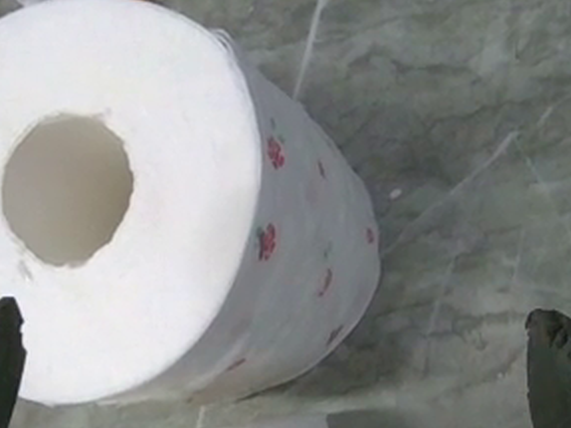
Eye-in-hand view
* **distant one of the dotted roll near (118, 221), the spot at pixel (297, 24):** spot at pixel (297, 24)
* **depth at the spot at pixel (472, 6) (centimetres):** 31
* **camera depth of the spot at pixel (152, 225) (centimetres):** 21
